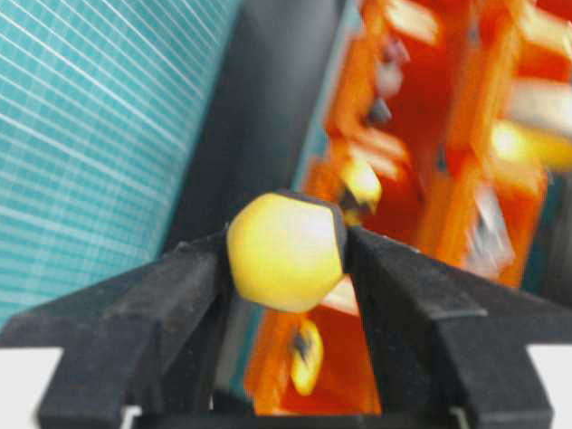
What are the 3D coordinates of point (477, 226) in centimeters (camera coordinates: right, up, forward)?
(14.0, -0.9, 43.0)

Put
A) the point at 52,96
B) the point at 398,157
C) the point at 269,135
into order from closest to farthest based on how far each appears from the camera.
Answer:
the point at 52,96, the point at 398,157, the point at 269,135

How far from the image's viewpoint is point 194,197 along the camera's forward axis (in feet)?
1.838

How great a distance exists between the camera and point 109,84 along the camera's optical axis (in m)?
0.406

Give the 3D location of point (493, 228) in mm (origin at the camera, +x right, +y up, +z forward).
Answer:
(151, -10, 429)

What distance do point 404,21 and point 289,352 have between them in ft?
0.872

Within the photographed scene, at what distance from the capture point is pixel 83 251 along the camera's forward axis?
42.2 centimetres

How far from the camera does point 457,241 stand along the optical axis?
1.317ft

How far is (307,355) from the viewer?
1.271 feet

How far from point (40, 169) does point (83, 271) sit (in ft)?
0.314

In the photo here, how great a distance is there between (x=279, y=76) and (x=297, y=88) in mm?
65

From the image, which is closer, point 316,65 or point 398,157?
point 398,157

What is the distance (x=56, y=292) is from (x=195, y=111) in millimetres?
203

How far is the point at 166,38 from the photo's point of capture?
0.456m

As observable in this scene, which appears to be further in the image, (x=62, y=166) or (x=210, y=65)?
(x=210, y=65)

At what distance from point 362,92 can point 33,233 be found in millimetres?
250

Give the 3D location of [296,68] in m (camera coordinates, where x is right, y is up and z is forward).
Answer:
(0.013, 0.177, 0.717)

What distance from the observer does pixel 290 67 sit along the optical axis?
0.703 meters

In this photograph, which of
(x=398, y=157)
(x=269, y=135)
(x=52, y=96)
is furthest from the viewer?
(x=269, y=135)

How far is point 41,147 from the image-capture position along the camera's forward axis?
0.359 m

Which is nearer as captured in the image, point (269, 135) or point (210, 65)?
point (210, 65)

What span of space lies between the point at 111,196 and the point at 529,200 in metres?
0.309

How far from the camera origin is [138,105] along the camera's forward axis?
441mm
